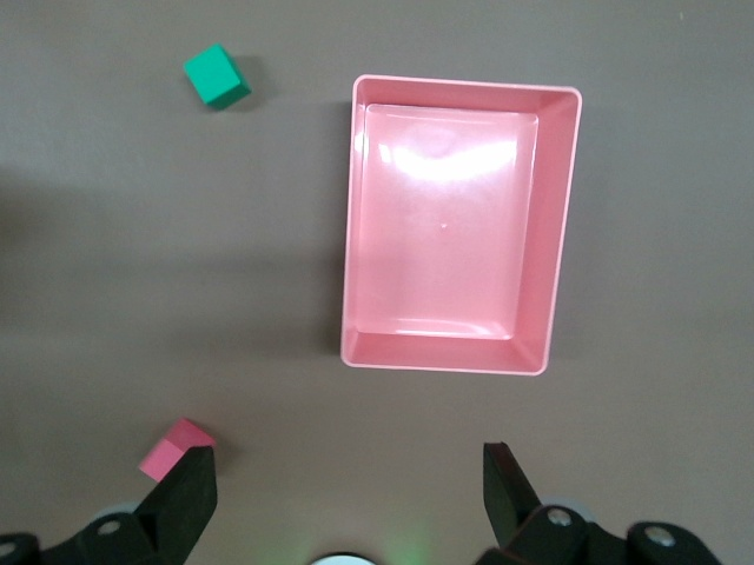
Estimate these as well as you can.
Measured from the camera, the green cube is 51.3 cm away.
Measured from the camera, the pink bin is 58.0 cm away.
The physical width of the green cube comes out to 5.3 cm.
